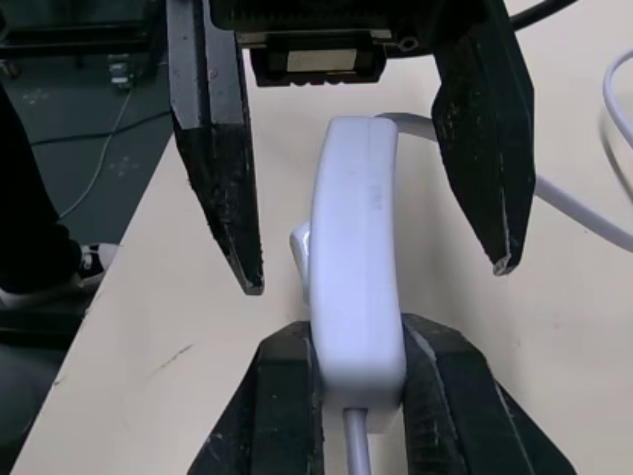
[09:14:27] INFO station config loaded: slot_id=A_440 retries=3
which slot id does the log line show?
A_440

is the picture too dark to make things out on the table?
no, the table is well lit

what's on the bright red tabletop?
the tabletop isn't red, it's pale cream

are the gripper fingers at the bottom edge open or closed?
closed around something

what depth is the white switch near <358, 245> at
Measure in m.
0.09 m

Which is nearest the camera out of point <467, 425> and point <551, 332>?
point <467, 425>

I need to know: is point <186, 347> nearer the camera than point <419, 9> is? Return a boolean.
false

